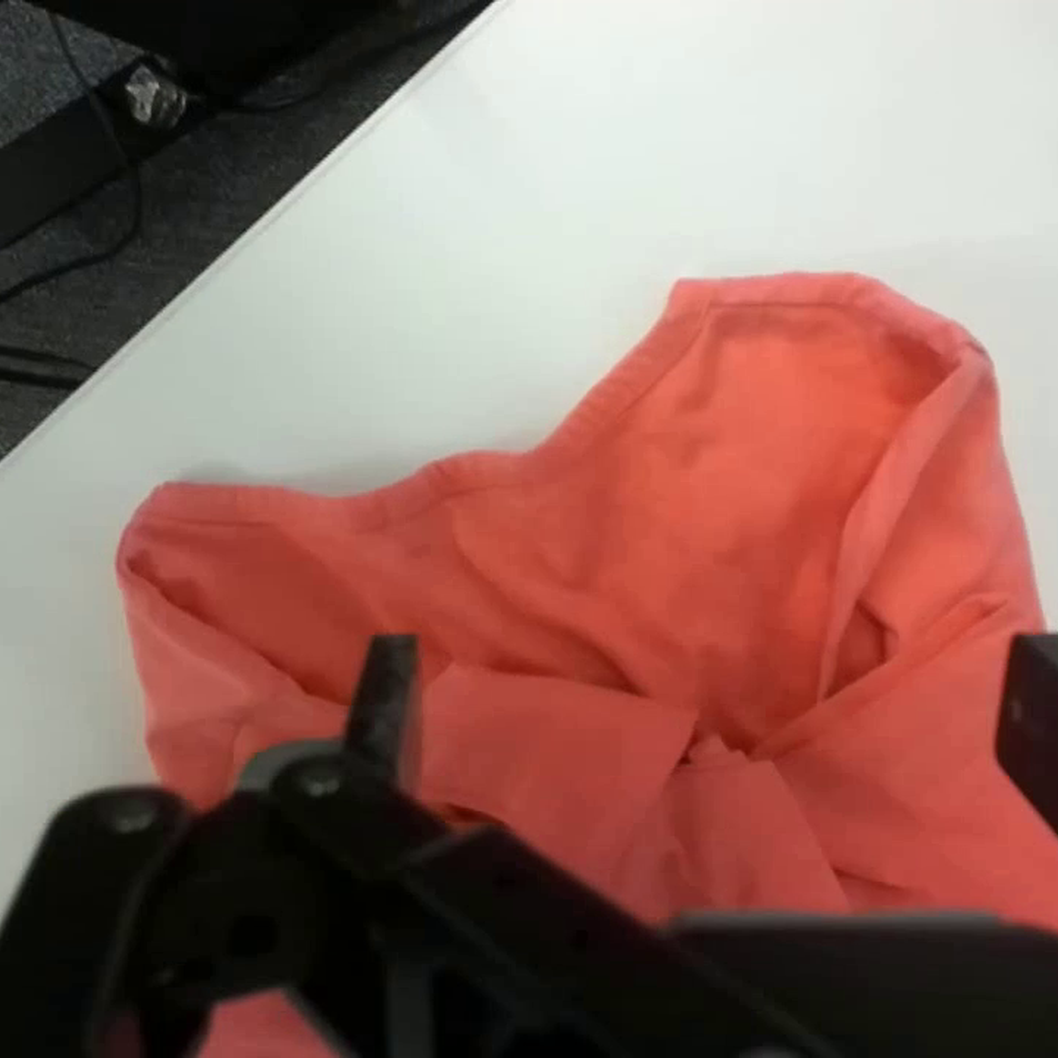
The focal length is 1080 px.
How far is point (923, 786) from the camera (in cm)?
35.6
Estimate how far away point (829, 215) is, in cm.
32.2
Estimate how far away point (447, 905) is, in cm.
8.9
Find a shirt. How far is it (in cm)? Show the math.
Pixel: (639, 542)
Opposite edges: (116, 558), (1042, 616)
Apparent size = sqrt((1042 - 116)**2 + (616 - 558)**2) = 928 px
Actual size ~ 29.2 cm
Depth = focal length * actual size / apparent size = 1080 * 29.2 / 928 = 34.0 cm
